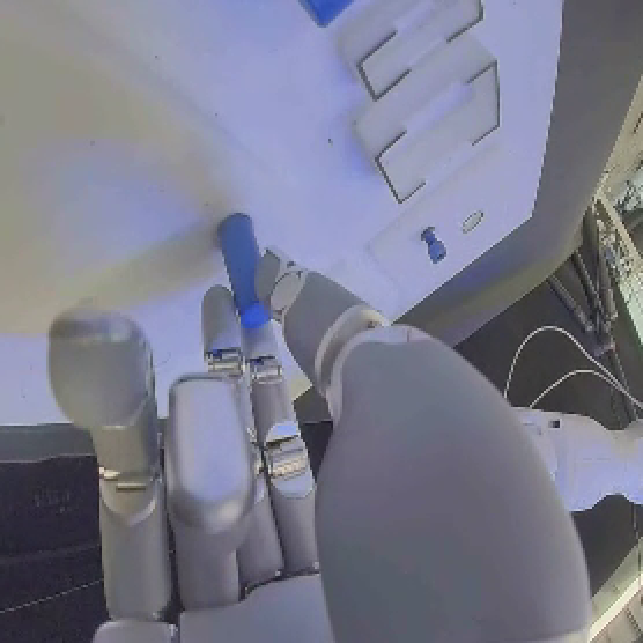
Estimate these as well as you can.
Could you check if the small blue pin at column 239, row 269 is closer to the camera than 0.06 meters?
No

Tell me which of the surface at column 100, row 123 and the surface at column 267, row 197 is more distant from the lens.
The surface at column 267, row 197

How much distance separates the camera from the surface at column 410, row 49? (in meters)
About 0.105 meters

